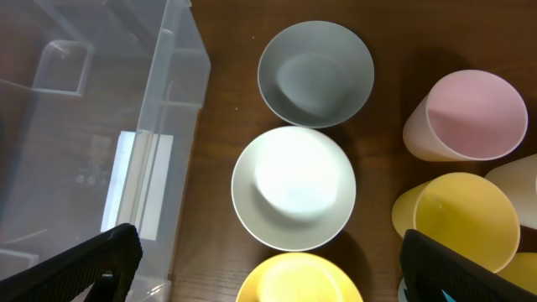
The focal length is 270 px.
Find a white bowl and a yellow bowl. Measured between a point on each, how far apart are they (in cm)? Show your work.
White bowl: pixel (293, 189), depth ~ 30.3 cm
Yellow bowl: pixel (299, 281), depth ~ 28.6 cm
Gap across the image ~ 9.5 cm
Depth gap = 30.3 - 28.6 = 1.7 cm
Straight-line distance = sqrt(gap across the image**2 + depth gap**2) = sqrt(9.5**2 + 1.7**2) = 9.7 cm
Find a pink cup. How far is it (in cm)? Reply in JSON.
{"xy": [466, 113], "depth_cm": 27.0}
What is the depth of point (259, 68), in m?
0.29
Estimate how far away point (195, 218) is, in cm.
31.3
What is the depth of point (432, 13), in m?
0.33
